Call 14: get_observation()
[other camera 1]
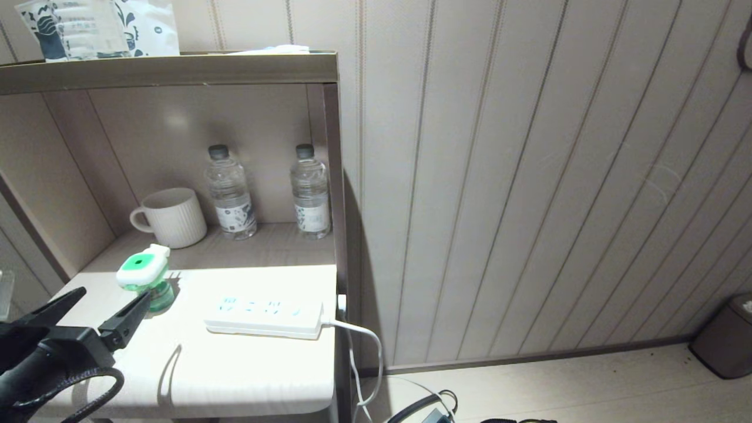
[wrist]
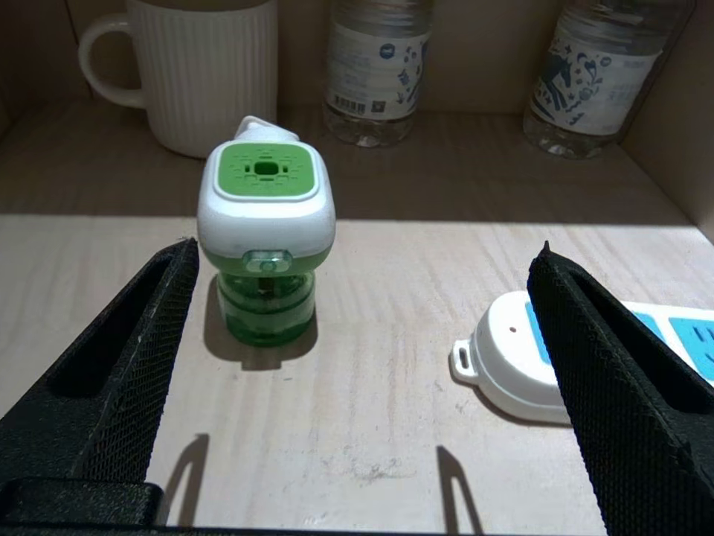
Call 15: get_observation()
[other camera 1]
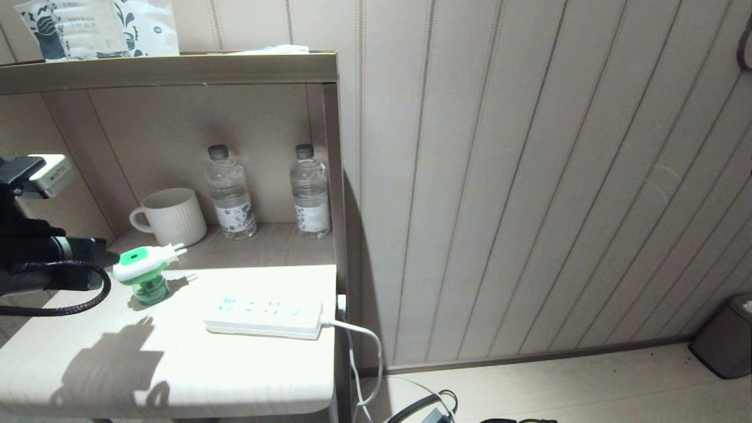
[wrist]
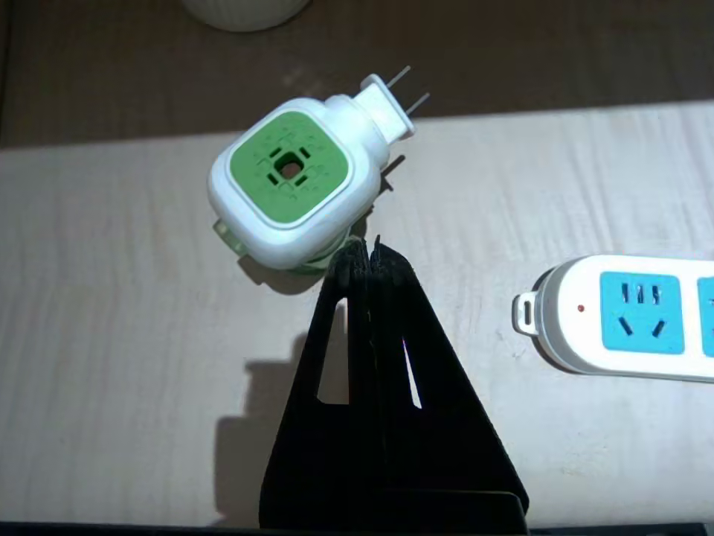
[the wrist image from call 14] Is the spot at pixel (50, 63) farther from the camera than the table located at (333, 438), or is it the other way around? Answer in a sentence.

The spot at pixel (50, 63) sits farther back.

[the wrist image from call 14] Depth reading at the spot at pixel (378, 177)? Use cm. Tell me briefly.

Close to 33.0 cm.

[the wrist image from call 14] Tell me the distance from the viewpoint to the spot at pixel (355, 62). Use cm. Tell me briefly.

31.2 cm or so.

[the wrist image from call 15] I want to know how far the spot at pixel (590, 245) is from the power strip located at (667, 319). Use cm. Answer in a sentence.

That's roughly 5.2 cm.

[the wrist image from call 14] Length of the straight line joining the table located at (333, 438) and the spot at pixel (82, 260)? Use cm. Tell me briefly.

Approximately 16.2 cm.

